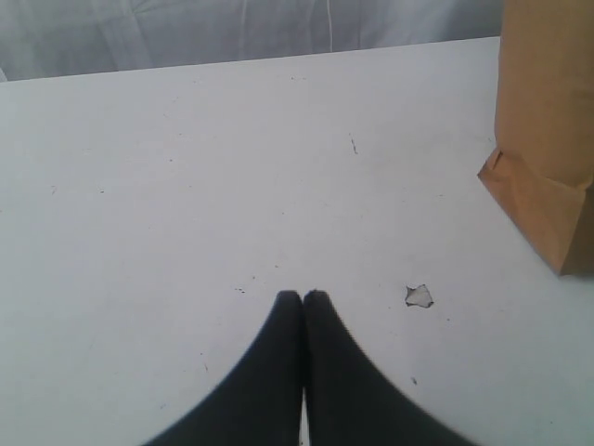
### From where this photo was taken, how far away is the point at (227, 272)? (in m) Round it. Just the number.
0.39

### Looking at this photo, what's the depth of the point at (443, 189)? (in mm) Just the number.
450

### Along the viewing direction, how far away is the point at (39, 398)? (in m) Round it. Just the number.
0.31

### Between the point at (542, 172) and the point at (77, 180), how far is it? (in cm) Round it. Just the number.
45

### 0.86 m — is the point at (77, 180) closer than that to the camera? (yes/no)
Yes.

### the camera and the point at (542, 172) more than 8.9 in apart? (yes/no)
Yes.

